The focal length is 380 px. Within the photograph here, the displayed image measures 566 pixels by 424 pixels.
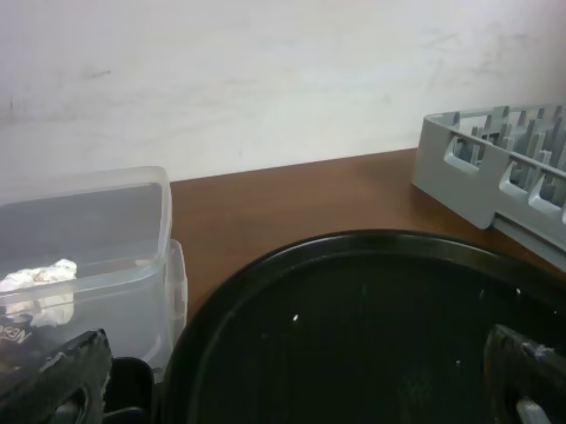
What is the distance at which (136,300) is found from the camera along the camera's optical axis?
0.249m

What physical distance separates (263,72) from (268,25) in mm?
66

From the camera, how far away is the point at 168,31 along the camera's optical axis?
0.524 m

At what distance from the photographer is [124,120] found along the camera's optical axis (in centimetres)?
55.8

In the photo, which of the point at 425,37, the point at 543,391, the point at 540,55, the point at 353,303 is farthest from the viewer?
the point at 540,55

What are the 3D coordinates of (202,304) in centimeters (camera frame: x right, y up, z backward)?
(-7.0, -8.1, -33.8)

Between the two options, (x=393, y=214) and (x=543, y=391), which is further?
(x=393, y=214)

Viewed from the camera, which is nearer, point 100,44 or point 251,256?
point 251,256

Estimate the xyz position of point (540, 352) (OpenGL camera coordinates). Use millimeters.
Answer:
(52, -28, -73)

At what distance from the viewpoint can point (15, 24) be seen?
47.5 centimetres

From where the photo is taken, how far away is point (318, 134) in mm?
656

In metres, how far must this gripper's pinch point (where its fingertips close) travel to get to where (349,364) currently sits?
0.223

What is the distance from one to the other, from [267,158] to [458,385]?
459mm

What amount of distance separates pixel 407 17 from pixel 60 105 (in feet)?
1.759

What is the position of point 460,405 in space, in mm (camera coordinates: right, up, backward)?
(124, -136, -260)

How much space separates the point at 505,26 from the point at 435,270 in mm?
539

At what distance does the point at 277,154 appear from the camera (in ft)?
2.134

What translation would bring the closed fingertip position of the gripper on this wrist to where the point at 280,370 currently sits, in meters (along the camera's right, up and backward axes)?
(-0.005, -0.088, -0.199)

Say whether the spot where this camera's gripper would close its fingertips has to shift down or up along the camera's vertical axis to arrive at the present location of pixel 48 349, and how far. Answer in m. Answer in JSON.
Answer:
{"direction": "down", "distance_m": 0.054}

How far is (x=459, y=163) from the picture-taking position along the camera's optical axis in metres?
0.490

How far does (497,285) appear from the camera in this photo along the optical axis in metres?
0.367

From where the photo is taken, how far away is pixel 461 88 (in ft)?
2.291

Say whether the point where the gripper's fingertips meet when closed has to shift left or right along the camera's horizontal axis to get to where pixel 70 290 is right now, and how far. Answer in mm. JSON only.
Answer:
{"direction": "left", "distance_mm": 130}

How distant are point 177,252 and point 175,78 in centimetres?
26.8

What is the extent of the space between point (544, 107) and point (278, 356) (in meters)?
0.597

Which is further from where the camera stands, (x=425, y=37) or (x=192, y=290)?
(x=425, y=37)

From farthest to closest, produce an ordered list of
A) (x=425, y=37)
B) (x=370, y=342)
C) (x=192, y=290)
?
(x=425, y=37)
(x=192, y=290)
(x=370, y=342)
